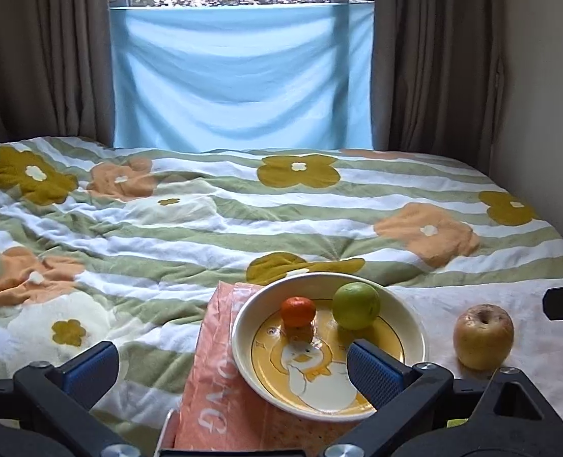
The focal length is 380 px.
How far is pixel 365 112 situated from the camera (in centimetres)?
165.9

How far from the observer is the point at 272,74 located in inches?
61.44

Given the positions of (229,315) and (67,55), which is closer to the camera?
(229,315)

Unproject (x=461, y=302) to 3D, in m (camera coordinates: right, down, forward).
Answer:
(0.246, 0.094, 0.465)

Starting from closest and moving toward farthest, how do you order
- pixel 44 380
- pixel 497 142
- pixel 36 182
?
pixel 44 380 → pixel 36 182 → pixel 497 142

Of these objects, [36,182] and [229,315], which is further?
[36,182]

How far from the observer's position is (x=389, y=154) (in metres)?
1.44

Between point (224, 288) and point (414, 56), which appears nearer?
point (224, 288)

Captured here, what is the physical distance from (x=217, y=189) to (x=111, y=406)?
71.9 cm

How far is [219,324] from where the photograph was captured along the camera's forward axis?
415mm

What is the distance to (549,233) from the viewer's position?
914 mm

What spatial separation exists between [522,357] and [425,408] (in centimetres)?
41.3

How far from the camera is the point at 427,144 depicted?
1604mm

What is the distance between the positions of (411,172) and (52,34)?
1468 millimetres

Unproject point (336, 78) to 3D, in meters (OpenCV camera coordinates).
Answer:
(0.260, -0.671, 1.598)

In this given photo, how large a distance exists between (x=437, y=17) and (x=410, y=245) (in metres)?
1.06

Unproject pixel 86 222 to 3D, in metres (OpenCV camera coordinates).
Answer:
(-0.552, -0.023, 0.979)

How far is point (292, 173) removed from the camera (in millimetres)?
1218

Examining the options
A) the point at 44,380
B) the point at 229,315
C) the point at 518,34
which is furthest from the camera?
the point at 518,34

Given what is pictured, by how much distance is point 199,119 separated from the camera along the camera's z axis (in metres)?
1.62

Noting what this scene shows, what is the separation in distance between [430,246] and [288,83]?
1.02m

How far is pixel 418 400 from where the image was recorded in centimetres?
8.1

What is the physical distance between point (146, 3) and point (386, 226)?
52.51 inches
